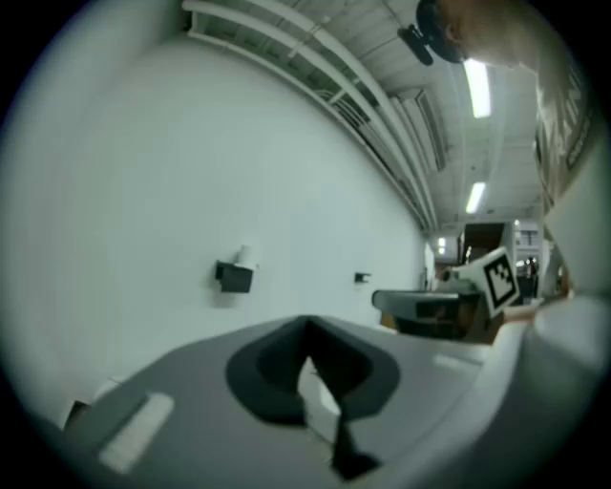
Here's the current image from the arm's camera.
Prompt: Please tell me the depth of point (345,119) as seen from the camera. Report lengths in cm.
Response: 109.5 centimetres.

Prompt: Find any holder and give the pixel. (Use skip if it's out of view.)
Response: (234,276)

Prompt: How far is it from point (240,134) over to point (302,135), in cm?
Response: 47.3 centimetres.

